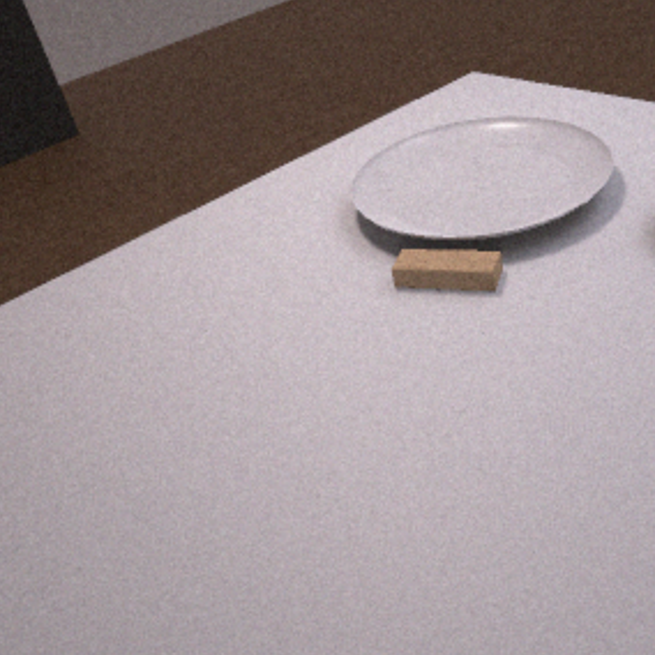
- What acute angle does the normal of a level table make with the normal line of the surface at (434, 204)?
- 0 degrees
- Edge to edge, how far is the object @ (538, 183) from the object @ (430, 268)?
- 0.9 centimetres
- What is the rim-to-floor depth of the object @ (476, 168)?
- 1.7 centimetres
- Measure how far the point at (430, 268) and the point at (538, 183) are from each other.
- 15.4 centimetres
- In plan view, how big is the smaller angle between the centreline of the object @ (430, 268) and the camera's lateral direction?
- 22 degrees
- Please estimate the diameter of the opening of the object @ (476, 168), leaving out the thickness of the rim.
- 21.3 centimetres
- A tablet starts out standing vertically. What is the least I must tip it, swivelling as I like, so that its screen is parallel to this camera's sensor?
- 36 degrees
